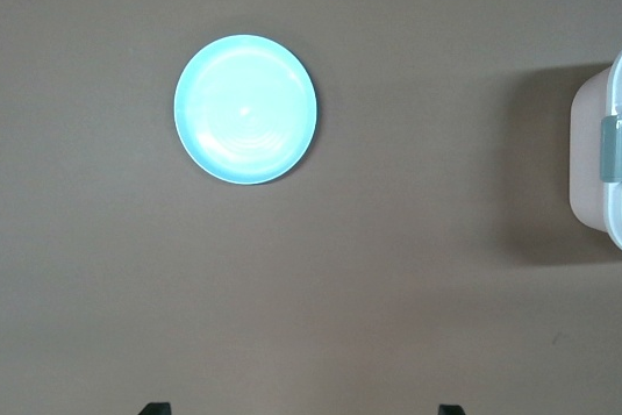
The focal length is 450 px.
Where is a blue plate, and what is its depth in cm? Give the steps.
Location: (244, 98)
Opposite edges: (245, 35), (245, 184)
Span in the image = 184 - 35 = 149 px
Physical span ≈ 18.6 cm
Depth = focal length × physical span / span in the image = 450 × 18.6 / 149 = 56.2 cm
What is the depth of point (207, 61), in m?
0.57
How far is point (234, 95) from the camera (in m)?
0.58
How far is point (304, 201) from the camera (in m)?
0.61
